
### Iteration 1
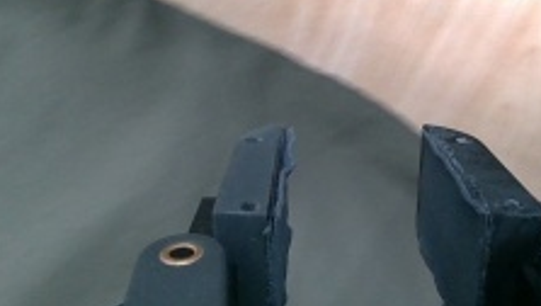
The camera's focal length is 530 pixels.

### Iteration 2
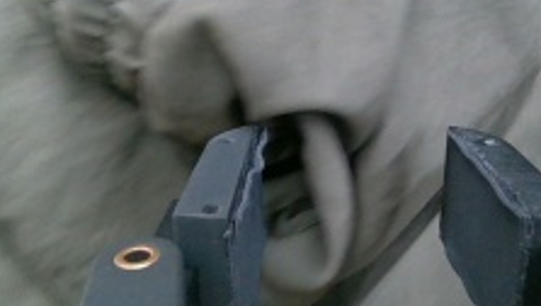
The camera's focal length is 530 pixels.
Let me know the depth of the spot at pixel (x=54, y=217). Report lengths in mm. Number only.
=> 116
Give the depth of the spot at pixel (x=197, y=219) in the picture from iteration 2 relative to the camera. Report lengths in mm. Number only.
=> 74
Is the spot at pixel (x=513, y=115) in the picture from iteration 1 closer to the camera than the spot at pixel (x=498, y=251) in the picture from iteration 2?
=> No
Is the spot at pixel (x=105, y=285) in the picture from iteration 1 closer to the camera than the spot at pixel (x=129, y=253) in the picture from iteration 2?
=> No
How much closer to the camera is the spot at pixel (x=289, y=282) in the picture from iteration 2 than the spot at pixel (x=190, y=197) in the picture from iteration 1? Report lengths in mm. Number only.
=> 113
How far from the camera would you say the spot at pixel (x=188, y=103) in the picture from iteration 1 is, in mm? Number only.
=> 243
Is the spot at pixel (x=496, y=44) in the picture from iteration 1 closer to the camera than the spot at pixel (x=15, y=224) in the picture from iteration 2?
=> No
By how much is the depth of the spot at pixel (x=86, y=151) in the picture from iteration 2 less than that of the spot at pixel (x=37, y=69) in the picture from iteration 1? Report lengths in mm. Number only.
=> 125
